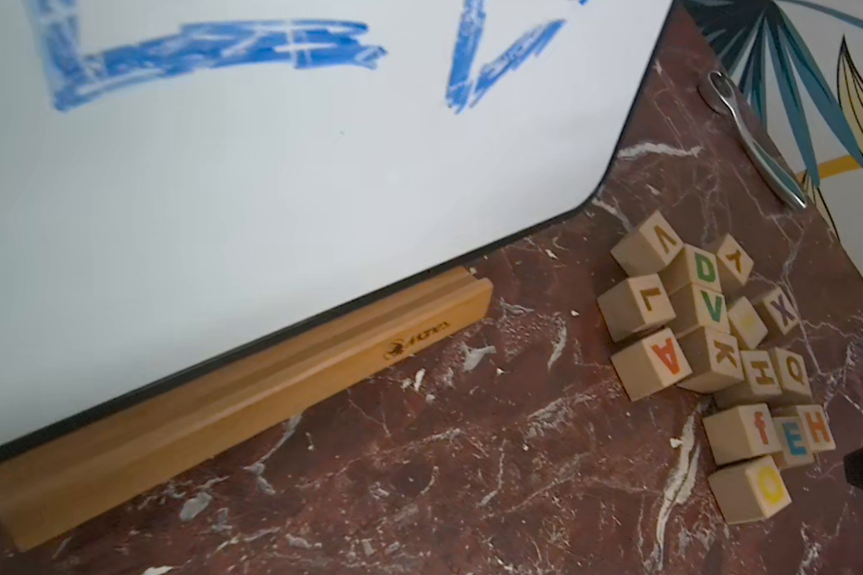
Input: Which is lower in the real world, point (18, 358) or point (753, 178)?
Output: point (753, 178)
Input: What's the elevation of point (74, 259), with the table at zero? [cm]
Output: 10
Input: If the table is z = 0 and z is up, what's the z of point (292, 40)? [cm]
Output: 14
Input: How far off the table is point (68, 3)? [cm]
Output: 15
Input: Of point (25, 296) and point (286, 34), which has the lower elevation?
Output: point (25, 296)
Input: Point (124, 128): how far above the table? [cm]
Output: 13
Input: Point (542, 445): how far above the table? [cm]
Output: 0
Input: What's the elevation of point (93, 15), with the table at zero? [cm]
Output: 15
